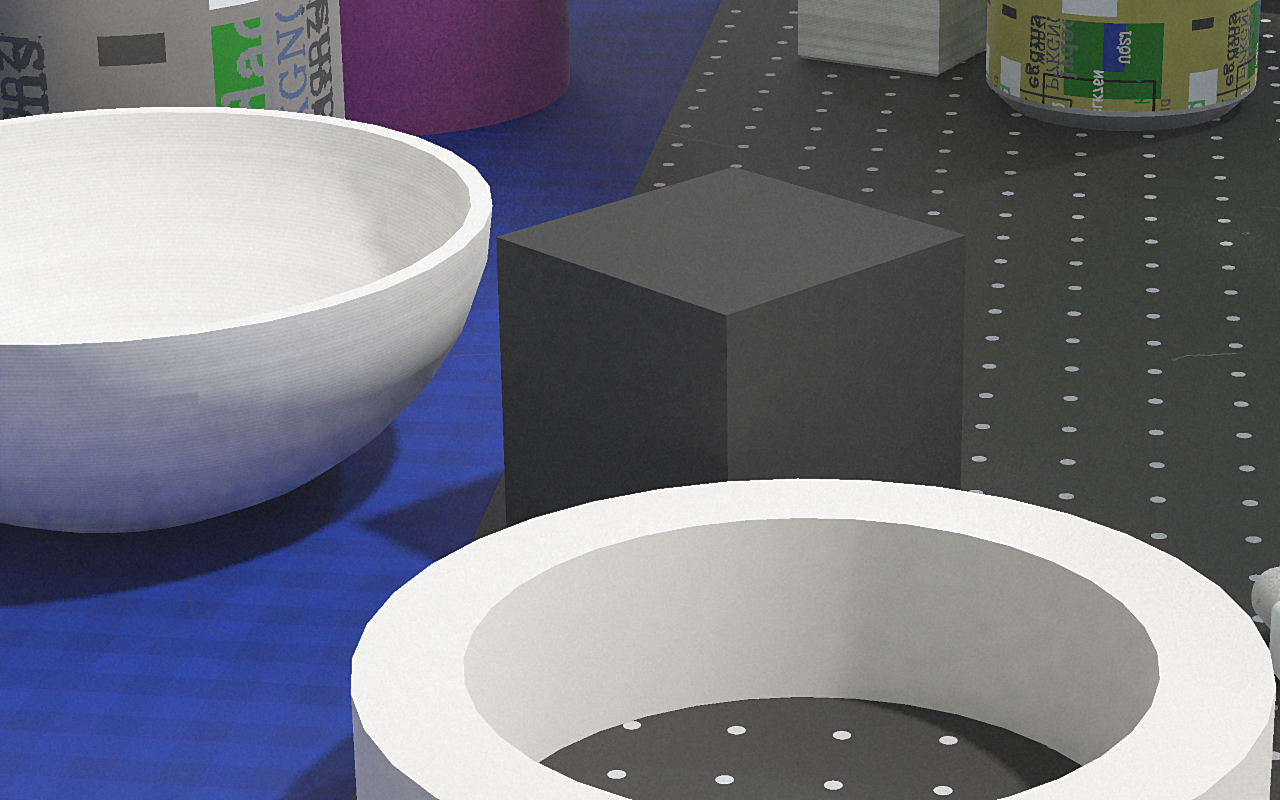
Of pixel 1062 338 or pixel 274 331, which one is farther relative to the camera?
pixel 1062 338

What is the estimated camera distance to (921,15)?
2.161 ft

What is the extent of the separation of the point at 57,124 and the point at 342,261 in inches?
1.98

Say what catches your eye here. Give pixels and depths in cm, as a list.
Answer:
- cube (727,344): 40.1 cm

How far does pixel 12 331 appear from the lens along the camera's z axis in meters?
0.499

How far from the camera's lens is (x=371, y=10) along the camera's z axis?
621 mm

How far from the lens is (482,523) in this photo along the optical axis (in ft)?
1.482

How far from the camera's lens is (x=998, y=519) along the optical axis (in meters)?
0.389

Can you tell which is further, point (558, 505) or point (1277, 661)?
point (558, 505)

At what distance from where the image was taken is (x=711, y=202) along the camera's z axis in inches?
17.42

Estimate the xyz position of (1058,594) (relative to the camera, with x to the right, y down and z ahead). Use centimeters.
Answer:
(4.9, 2.3, 37.8)

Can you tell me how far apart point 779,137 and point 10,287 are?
0.177 m

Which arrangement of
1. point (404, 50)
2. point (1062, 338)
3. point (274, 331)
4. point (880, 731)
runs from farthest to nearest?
point (404, 50) > point (1062, 338) > point (274, 331) > point (880, 731)

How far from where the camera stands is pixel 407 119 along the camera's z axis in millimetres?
630

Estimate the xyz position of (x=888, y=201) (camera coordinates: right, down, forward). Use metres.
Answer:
(0.045, -0.036, 0.585)

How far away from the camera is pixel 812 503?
0.395 metres

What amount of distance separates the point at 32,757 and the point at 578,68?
12.30 inches

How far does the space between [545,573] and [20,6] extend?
191mm
